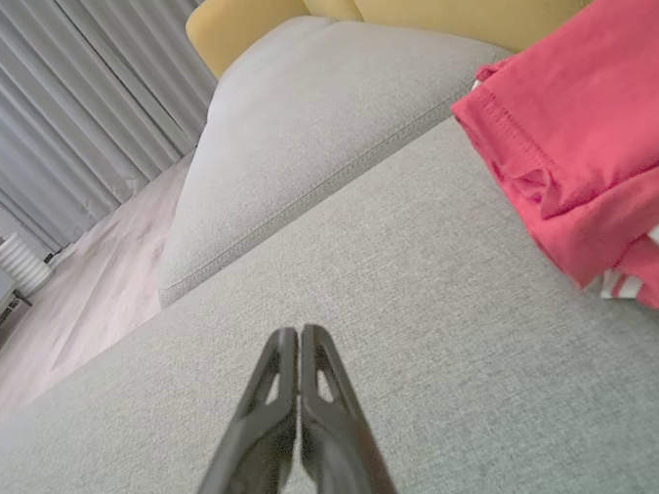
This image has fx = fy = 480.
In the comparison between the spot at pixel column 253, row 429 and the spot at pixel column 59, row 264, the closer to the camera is the spot at pixel column 253, row 429.
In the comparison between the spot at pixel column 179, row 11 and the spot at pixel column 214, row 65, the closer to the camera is the spot at pixel column 214, row 65.
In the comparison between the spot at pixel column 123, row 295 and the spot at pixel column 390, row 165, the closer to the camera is the spot at pixel column 390, row 165.
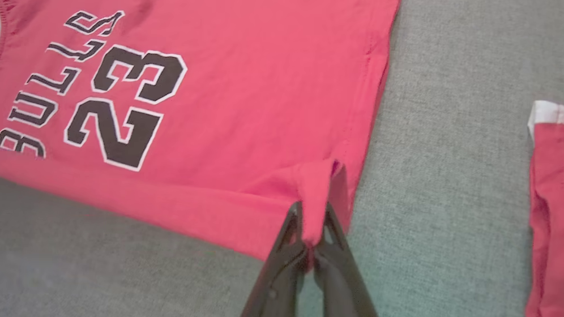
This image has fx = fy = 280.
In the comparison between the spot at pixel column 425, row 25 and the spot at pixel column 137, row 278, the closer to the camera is the spot at pixel column 137, row 278.
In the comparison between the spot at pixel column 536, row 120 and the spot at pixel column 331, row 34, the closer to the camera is the spot at pixel column 536, row 120.
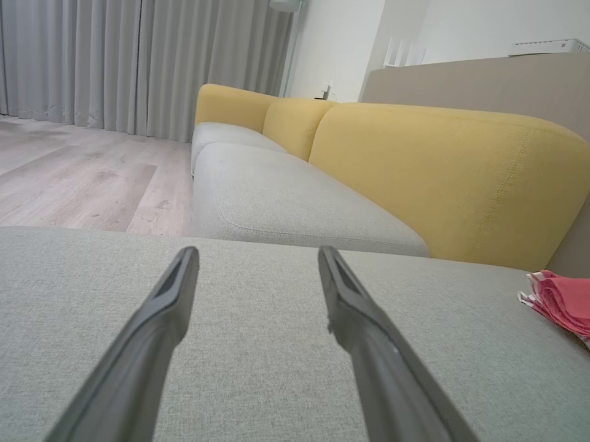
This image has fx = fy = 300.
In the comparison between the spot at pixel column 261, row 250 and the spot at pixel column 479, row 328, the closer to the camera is the spot at pixel column 479, row 328.
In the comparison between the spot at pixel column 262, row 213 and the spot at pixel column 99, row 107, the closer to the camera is the spot at pixel column 262, row 213.
